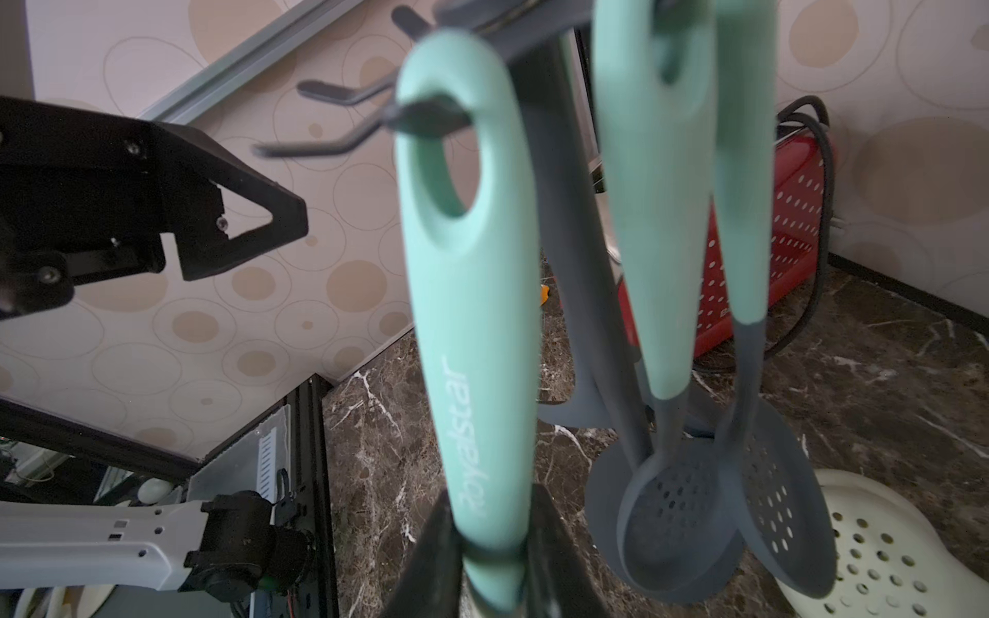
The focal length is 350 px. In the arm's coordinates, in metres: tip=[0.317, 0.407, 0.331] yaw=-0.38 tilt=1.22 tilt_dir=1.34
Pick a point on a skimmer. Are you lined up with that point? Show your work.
Skimmer: at (471, 321)
Where the gripper would land, going straight down: (495, 504)
Error right in the picture ≈ 0.020 m, ignoring height (the point only appears left of the landing spot because of the viewpoint)
Error up in the picture ≈ 0.008 m
Picture right, in the arm's axes = (cos(yaw), sin(yaw)) = (cos(-0.38), sin(-0.38)) = (0.929, -0.371)
Picture up, in the arm's axes = (-sin(yaw), cos(yaw)) = (0.371, 0.929)
Move = error right · picture right + error up · picture up = 0.020 · (0.929, -0.371) + 0.008 · (0.371, 0.929) = (0.022, 0.000) m
Goal = tip + move = (0.317, 0.407) + (0.022, 0.000) = (0.339, 0.407) m
Distance to move = √(0.022² + 0.000²) = 0.022 m
Lined up (within 0.02 m)? 0.022 ≥ 0.02, so no
